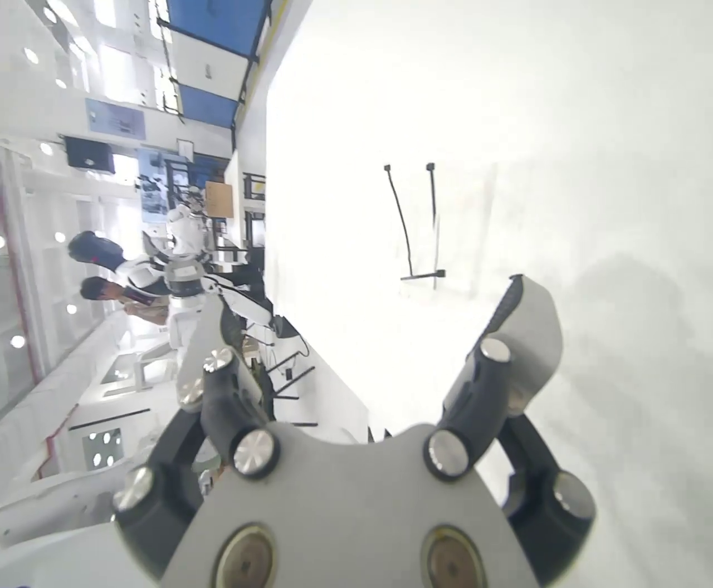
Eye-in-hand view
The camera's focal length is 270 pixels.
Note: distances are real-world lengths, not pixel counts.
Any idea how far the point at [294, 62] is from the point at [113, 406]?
564.2 cm

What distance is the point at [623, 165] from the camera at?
11.6 cm

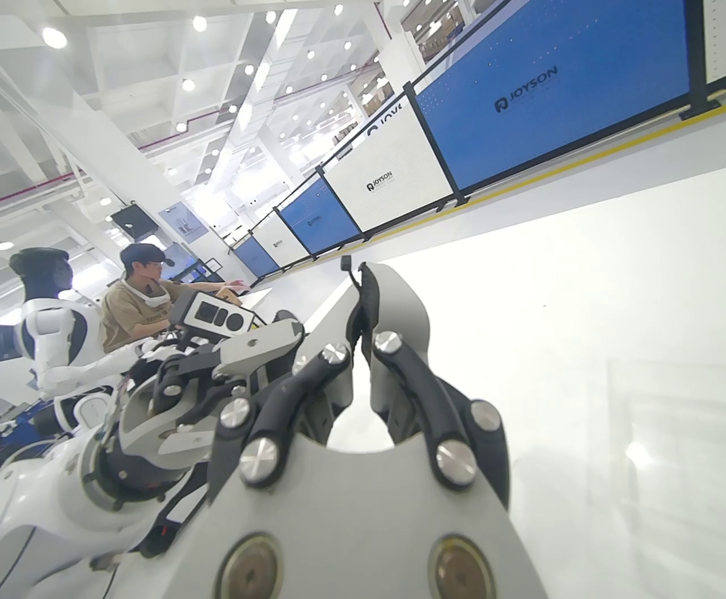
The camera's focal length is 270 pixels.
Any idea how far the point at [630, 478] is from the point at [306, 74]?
803.0 cm

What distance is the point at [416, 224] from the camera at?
252.0 cm

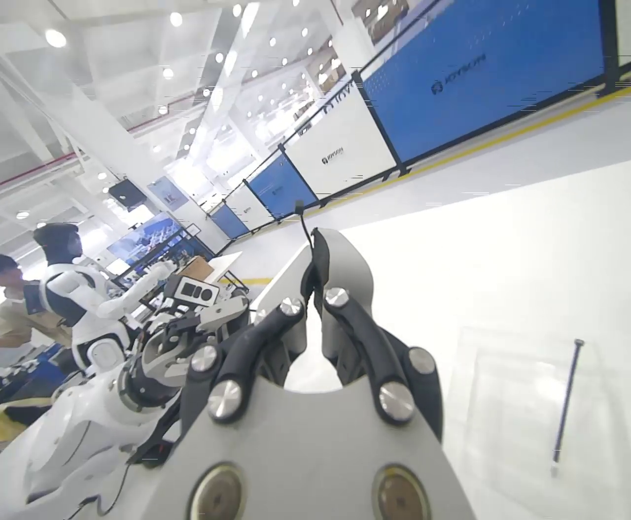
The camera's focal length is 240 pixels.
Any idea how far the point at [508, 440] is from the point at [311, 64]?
793.7 cm

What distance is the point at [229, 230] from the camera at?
450.3 cm

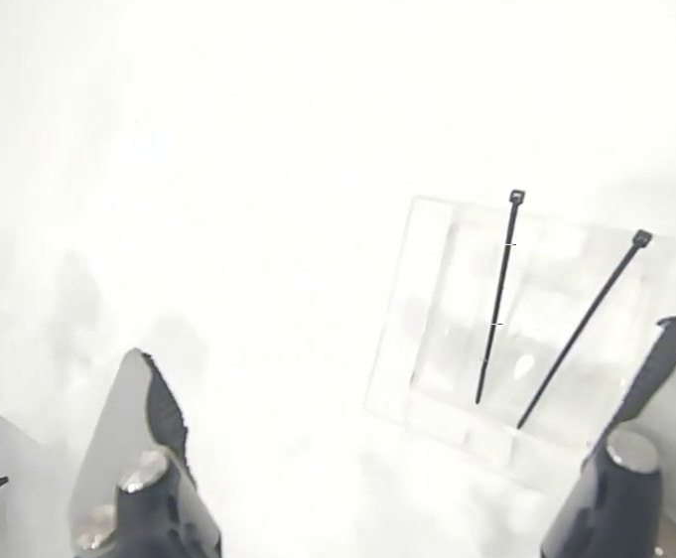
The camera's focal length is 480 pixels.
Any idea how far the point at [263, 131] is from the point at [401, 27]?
9.2 cm

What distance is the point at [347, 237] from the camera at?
23.6 cm

